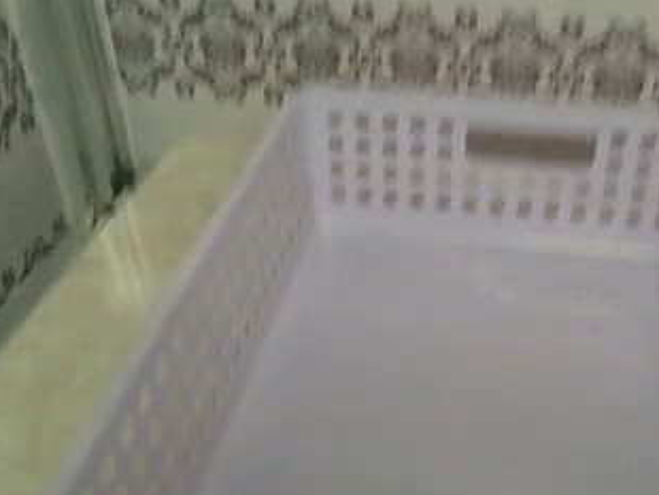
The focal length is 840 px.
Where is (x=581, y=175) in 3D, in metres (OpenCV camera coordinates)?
(0.133, -0.038, 0.431)

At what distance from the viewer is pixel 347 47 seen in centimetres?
50.4

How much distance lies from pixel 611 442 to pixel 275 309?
17.4 cm

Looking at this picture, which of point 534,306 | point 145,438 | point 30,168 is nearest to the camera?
point 145,438

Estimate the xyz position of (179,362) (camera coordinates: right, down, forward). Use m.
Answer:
(-0.055, 0.043, 0.319)

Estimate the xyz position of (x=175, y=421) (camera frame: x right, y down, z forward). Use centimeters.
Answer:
(-5.7, 6.5, 31.6)

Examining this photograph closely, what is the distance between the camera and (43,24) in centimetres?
51.8

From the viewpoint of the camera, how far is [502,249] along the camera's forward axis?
45.4cm

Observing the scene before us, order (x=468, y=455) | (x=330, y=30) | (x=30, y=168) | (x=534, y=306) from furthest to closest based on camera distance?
(x=30, y=168), (x=330, y=30), (x=534, y=306), (x=468, y=455)

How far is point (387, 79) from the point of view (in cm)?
50.9

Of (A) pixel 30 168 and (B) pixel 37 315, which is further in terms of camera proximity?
(A) pixel 30 168

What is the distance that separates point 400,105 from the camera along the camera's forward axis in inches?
17.19

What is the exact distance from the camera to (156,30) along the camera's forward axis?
1.750 feet

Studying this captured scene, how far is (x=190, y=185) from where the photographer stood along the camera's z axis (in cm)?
53.7

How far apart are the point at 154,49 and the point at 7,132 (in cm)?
10.1

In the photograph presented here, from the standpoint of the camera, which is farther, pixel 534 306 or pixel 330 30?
pixel 330 30

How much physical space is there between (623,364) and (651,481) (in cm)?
6.8

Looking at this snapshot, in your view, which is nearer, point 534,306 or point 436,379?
point 436,379

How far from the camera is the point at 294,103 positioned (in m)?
0.439

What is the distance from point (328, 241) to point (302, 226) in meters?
0.020

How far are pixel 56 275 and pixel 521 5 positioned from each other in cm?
31.7

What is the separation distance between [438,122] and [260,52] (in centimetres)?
14.1

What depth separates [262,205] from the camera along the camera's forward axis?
0.399 meters
